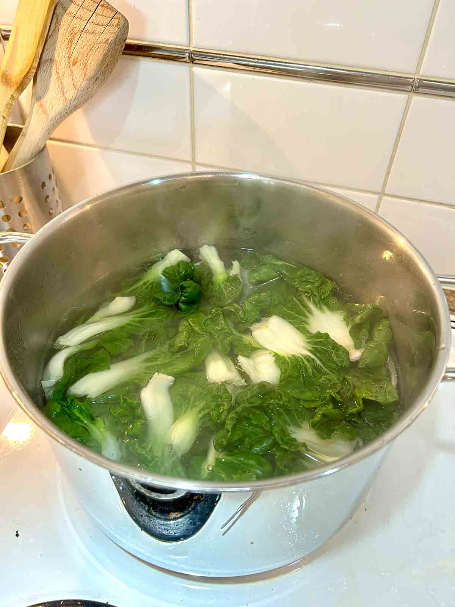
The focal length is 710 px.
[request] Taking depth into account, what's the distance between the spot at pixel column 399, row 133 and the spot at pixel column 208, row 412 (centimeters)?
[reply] 22.0 centimetres
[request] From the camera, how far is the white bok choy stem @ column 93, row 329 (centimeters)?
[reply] About 46.8 centimetres.
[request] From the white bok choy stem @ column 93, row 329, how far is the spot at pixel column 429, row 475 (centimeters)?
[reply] I get 23.0 centimetres.
